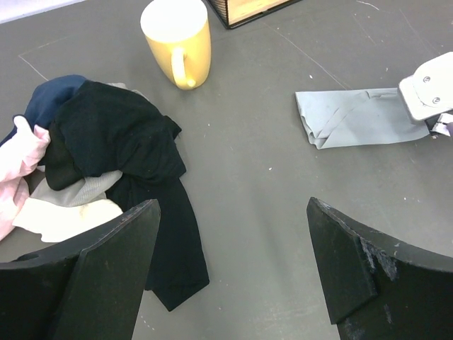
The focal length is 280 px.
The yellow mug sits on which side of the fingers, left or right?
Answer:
left
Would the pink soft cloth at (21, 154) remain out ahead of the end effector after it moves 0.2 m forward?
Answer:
no
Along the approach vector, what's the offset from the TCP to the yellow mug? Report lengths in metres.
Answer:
0.260
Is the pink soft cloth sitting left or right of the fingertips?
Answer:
left
